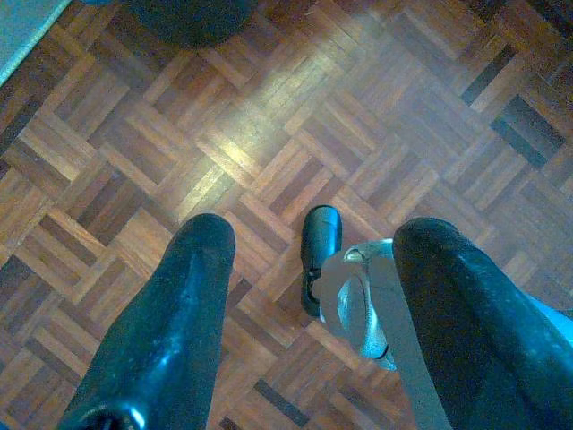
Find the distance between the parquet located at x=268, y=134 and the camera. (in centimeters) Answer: 65.7
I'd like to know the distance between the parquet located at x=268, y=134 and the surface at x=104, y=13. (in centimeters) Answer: 36.7
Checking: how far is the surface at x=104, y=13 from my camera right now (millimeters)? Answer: 646
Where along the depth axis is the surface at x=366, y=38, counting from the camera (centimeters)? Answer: 64.6
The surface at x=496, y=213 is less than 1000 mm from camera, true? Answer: yes
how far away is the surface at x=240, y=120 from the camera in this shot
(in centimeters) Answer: 65.5
